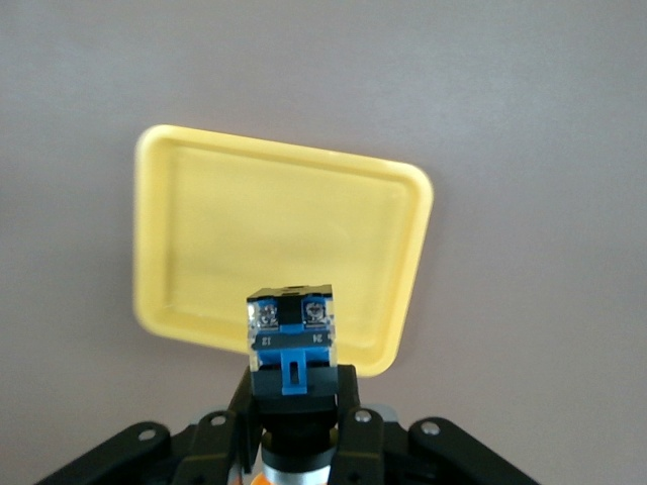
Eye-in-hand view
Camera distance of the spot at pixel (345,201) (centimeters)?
~45.2cm
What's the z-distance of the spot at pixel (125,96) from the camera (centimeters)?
~45.0cm
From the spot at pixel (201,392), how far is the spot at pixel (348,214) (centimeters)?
~33.0cm
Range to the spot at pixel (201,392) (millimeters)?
~550mm
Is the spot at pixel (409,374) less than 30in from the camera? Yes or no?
yes
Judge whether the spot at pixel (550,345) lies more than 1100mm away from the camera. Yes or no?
no
